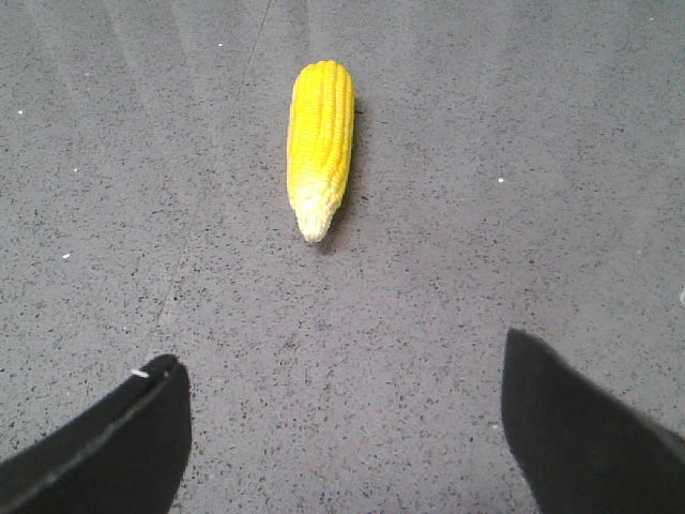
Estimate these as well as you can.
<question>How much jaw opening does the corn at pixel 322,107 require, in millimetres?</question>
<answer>roughly 46 millimetres</answer>
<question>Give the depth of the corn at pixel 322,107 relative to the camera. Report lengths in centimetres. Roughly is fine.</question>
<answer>Approximately 39 centimetres.</answer>
